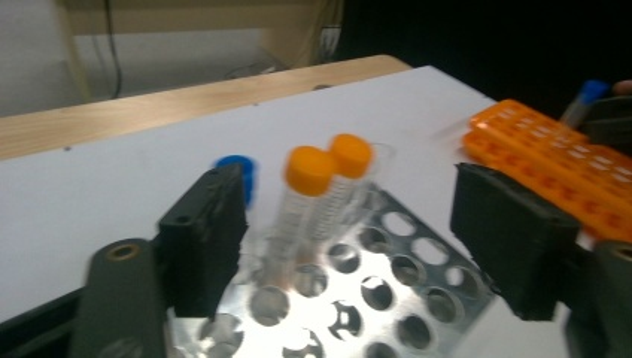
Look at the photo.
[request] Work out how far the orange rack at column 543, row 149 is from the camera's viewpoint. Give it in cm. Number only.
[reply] 35.6
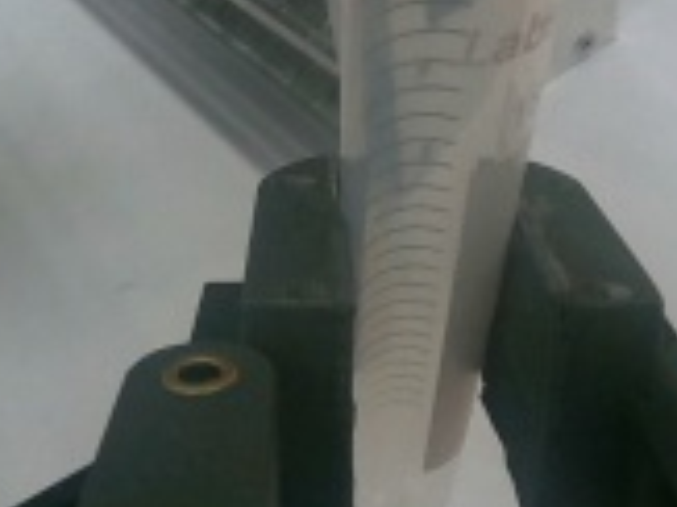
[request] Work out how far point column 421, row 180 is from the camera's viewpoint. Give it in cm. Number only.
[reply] 6.8
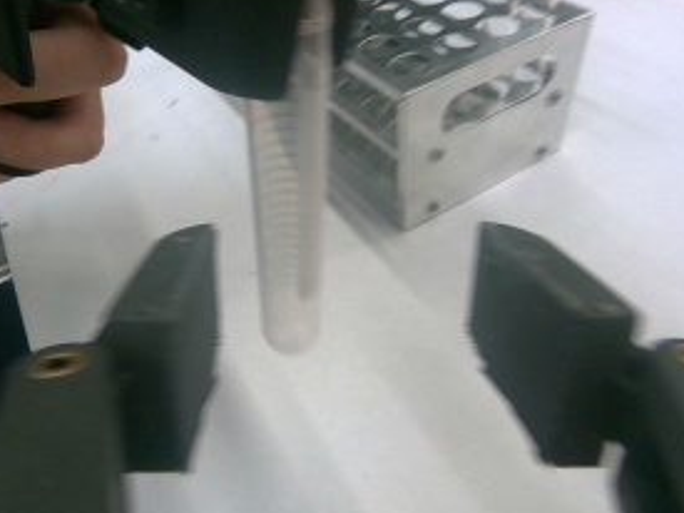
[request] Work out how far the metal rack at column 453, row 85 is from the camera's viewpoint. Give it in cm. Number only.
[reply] 22.6
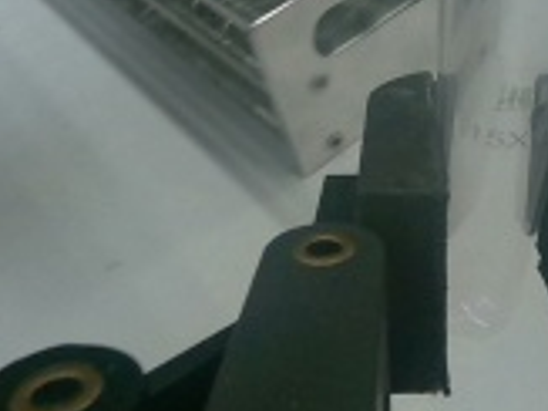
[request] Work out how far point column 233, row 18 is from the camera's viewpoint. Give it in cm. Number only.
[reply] 23.9
